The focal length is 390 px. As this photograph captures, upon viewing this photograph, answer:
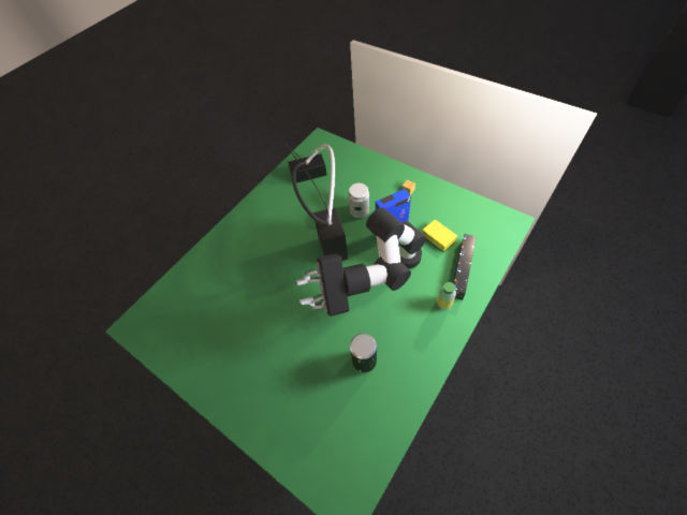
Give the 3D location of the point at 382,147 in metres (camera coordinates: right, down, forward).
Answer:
(0.188, -0.529, 1.871)

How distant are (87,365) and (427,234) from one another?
1.918 m

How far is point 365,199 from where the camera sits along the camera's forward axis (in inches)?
49.32

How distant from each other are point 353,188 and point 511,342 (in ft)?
4.098

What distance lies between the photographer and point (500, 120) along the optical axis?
1.403 m

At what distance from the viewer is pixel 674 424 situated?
5.591 ft

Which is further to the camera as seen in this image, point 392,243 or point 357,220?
point 357,220

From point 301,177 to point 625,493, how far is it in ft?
5.943

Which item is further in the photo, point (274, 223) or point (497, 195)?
point (497, 195)

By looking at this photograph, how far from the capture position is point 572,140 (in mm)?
1300

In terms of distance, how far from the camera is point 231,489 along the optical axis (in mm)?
1691

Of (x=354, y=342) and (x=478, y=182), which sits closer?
(x=354, y=342)

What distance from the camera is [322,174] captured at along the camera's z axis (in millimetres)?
1434

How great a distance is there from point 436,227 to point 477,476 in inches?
44.79

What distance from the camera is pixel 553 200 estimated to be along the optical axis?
7.920ft

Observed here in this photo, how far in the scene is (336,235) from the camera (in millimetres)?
1125

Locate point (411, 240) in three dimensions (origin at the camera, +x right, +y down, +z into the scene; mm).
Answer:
(192, -47, 1096)
